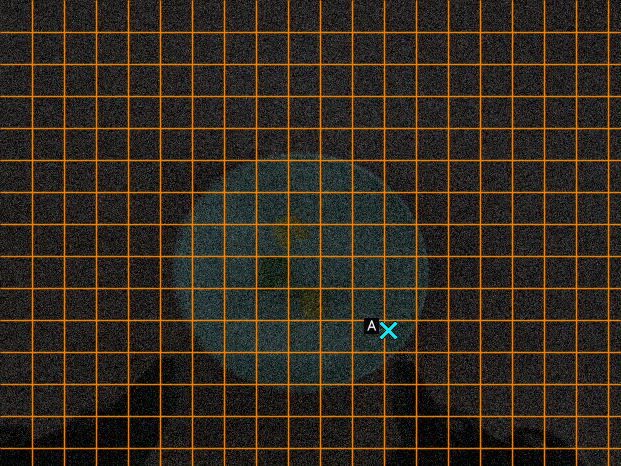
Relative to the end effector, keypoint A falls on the right.
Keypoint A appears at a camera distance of 31 centimeters.
